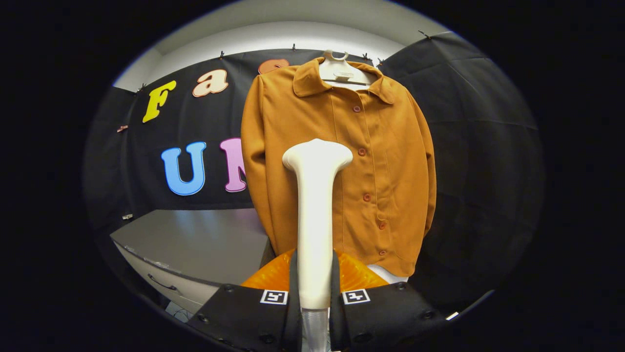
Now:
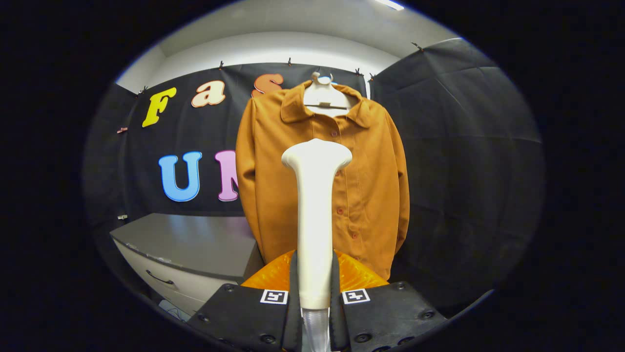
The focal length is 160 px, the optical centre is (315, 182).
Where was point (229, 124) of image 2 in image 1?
[234, 111]
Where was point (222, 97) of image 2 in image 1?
[225, 84]
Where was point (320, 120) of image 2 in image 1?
[340, 94]
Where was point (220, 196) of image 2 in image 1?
[228, 187]
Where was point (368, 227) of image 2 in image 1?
[397, 215]
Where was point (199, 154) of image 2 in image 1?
[203, 144]
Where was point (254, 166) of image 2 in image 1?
[264, 148]
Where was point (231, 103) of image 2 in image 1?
[234, 90]
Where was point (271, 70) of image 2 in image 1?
[275, 56]
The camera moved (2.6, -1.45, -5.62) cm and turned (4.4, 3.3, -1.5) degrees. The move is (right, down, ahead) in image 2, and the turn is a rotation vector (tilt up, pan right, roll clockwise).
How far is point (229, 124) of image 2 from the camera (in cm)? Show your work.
Match in image 1: (234, 111)
Lens distortion: too large to triangulate
Depth: about 76.2 cm
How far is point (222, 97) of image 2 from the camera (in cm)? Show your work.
Match in image 1: (225, 84)
Lens distortion: too large to triangulate
Depth: about 71.4 cm
